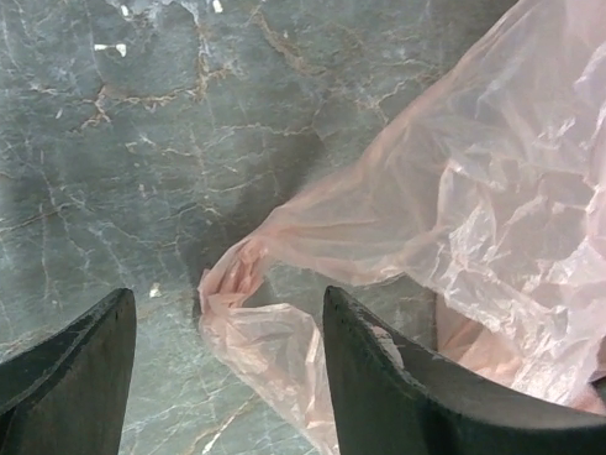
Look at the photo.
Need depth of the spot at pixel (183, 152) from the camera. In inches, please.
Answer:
6.4 in
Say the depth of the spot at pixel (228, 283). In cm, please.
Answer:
17.6 cm
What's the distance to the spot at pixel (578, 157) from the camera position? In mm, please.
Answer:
158 mm
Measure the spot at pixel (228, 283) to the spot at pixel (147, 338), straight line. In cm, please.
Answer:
3.2 cm
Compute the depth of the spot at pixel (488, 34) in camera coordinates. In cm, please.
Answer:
19.0 cm
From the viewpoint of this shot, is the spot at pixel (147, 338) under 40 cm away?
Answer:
yes
